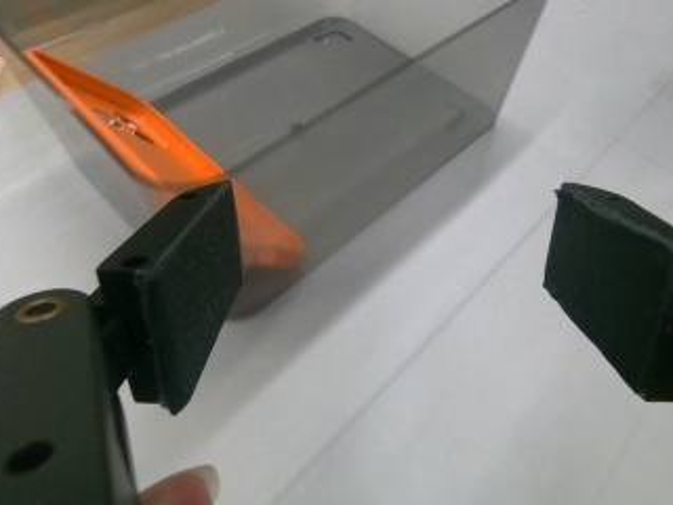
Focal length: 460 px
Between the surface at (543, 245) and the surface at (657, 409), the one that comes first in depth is the surface at (657, 409).
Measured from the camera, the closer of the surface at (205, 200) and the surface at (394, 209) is the surface at (205, 200).
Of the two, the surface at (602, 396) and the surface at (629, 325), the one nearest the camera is the surface at (629, 325).
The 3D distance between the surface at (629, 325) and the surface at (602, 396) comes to 14.7cm.
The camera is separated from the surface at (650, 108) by 31.5cm.
